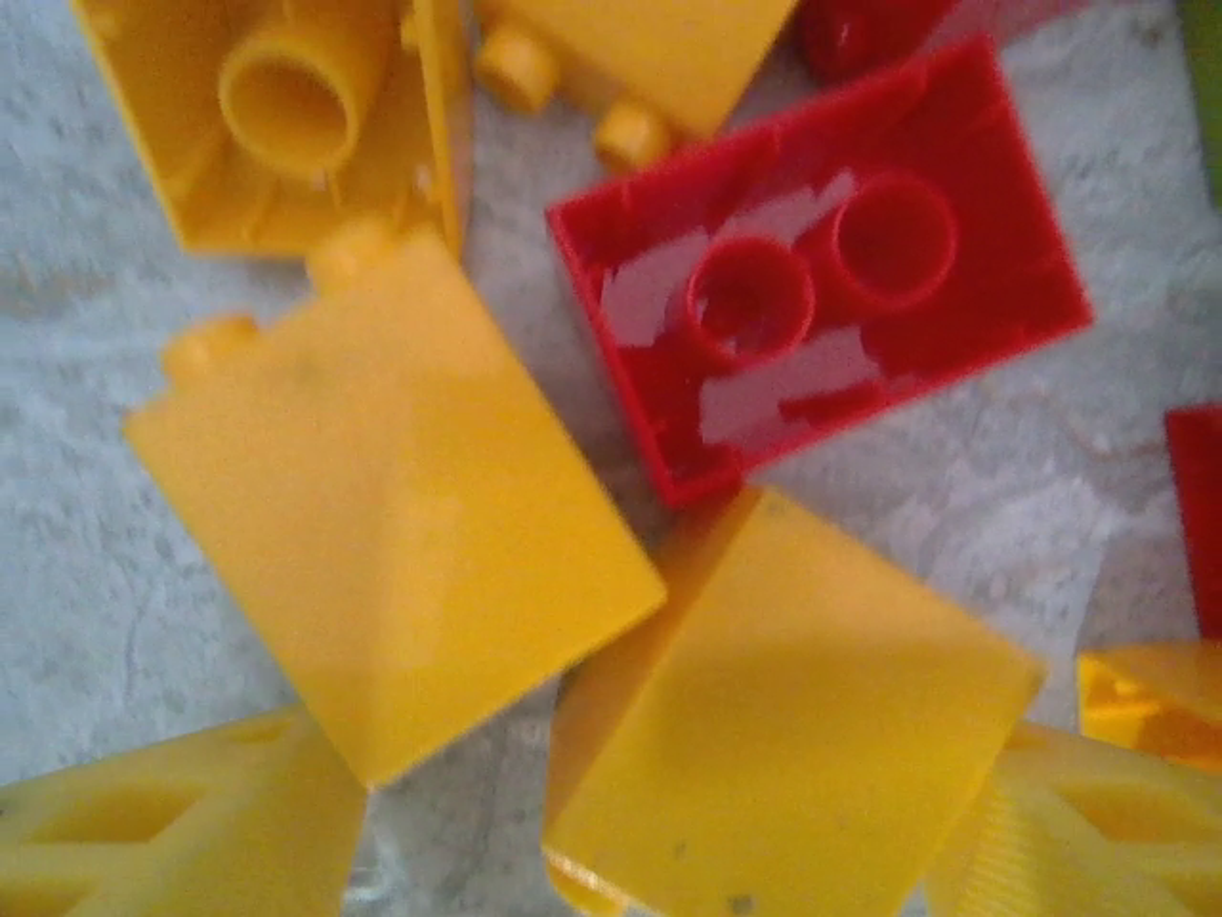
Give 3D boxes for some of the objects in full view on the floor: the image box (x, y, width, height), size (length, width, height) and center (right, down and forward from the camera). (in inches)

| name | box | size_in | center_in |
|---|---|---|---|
| red toy block | [548, 38, 544, 468] | [1.8, 1.2, 0.9] | [0.8, -0.7, 3.3] |

